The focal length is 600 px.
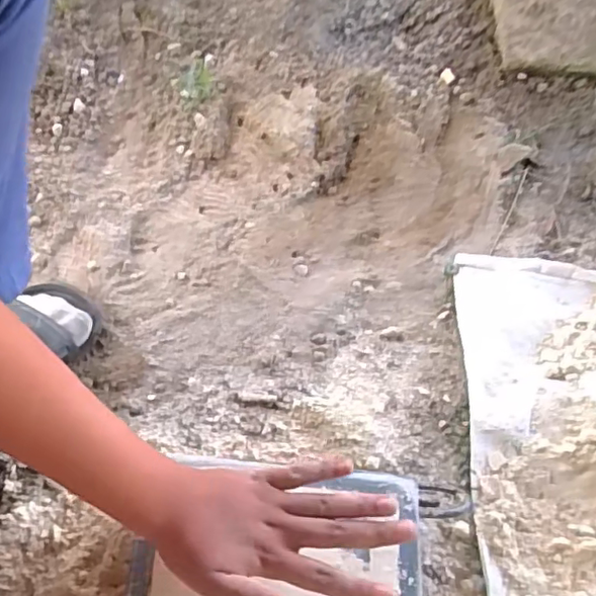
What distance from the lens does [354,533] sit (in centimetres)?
43.2

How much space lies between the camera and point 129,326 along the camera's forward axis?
27.68 inches

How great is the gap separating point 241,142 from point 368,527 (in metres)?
0.574

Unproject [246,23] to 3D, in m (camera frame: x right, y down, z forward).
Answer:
(-0.080, -0.387, 0.920)

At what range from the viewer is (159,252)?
0.756 meters

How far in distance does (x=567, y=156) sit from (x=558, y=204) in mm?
89

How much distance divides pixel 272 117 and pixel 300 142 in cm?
5.5

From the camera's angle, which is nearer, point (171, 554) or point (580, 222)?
point (171, 554)

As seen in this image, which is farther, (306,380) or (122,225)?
(122,225)

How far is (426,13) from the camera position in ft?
3.314

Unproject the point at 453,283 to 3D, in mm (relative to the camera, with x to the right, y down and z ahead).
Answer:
(188, -13, 779)

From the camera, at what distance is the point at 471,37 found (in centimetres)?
96.4

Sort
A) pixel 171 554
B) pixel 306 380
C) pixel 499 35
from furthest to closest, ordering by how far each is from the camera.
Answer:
1. pixel 499 35
2. pixel 306 380
3. pixel 171 554

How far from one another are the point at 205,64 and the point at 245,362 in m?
0.451

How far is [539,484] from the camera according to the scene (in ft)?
2.152

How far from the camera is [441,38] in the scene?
3.209 feet

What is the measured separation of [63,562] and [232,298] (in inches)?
13.94

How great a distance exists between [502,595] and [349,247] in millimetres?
434

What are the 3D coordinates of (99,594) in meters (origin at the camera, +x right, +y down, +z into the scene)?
(-0.184, 0.276, 0.512)

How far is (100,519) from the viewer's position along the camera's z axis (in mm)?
550

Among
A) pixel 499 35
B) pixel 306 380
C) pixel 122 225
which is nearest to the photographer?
pixel 306 380

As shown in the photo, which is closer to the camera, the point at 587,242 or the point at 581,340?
the point at 581,340

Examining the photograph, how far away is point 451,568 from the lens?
1.991 feet
